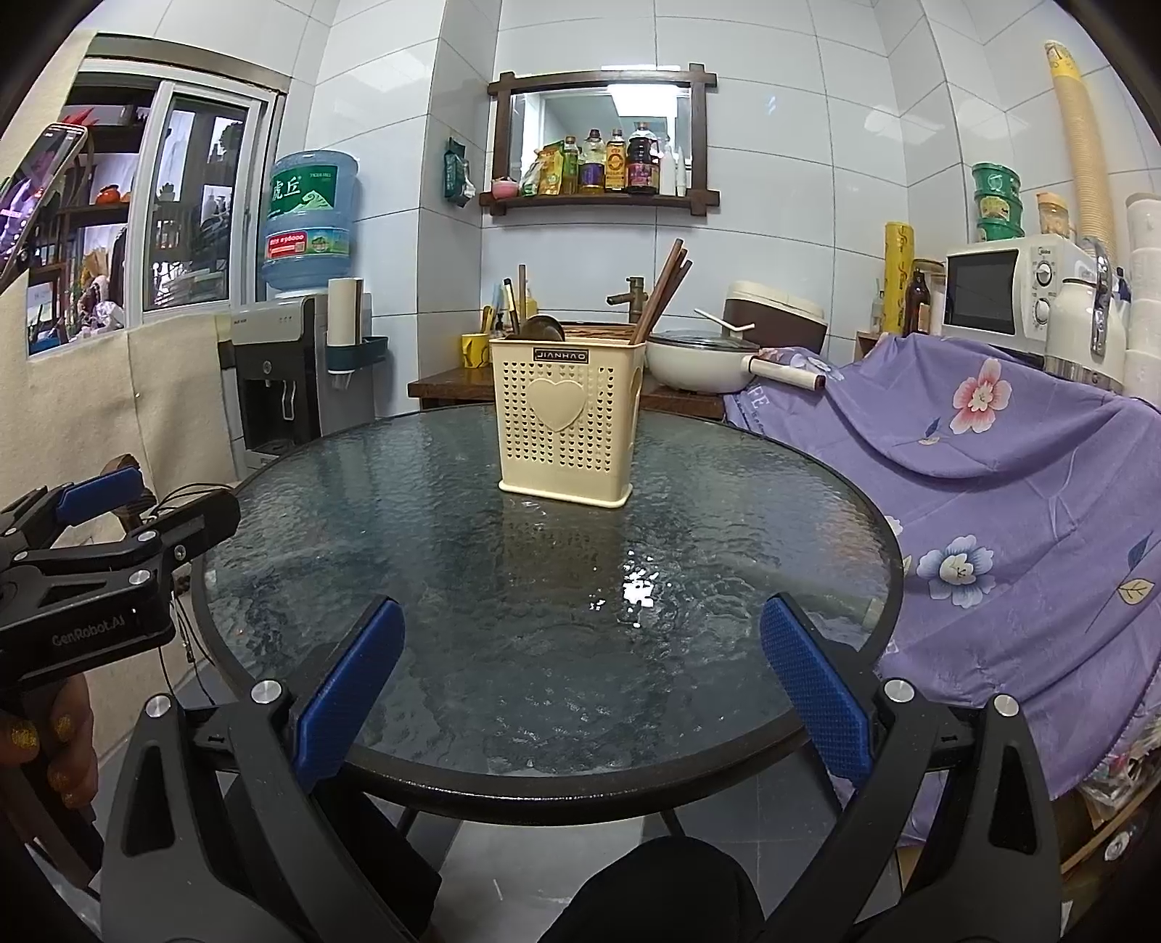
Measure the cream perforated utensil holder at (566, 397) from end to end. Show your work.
True size ≈ 13.6 cm
Edges: (497, 412), (636, 426)
Size in the image = √((636 − 497)² + (426 − 412)²) = 140 px
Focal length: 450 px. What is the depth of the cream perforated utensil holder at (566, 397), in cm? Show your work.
Depth = focal length × true size ÷ size in the image = 450 × 13.6 ÷ 140 = 43.7 cm
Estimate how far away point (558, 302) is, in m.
1.41
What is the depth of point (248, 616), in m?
0.24
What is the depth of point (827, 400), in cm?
83.2
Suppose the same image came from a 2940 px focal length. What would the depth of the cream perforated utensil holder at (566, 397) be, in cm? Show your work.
Depth = focal length × true size ÷ size in the image = 2940 × 13.6 ÷ 140 = 285.6 cm
